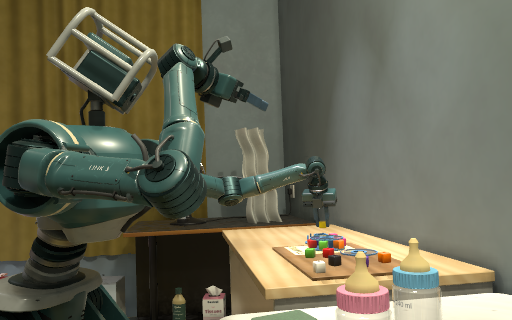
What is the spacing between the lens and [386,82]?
4.789ft

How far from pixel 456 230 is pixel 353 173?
691mm

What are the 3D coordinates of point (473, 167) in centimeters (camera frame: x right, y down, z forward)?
(52.3, 1.8, 102.9)

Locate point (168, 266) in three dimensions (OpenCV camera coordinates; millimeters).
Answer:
(-503, 612, 2462)

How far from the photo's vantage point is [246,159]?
8.239 ft

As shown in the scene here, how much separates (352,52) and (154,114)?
5.147 ft

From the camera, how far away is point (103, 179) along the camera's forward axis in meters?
0.667

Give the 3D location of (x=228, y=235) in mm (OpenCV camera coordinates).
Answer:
(-112, 307, 1741)

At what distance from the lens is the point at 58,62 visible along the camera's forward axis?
0.919 m

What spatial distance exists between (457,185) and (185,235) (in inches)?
67.44

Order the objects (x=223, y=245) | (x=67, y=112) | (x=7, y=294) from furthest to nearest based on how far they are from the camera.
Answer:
(x=67, y=112), (x=223, y=245), (x=7, y=294)

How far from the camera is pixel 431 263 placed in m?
1.054

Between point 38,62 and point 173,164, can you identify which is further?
point 38,62

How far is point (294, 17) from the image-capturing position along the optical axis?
8.644 ft

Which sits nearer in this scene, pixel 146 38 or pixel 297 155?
pixel 297 155

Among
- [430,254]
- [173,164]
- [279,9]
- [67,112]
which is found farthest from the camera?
[279,9]

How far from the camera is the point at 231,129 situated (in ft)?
9.787

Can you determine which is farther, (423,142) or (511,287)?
(423,142)

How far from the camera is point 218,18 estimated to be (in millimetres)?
3010

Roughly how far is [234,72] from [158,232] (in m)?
1.347

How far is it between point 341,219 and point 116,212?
1.225m

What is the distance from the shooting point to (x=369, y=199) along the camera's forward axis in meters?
1.622

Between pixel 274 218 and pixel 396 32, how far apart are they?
1308 mm
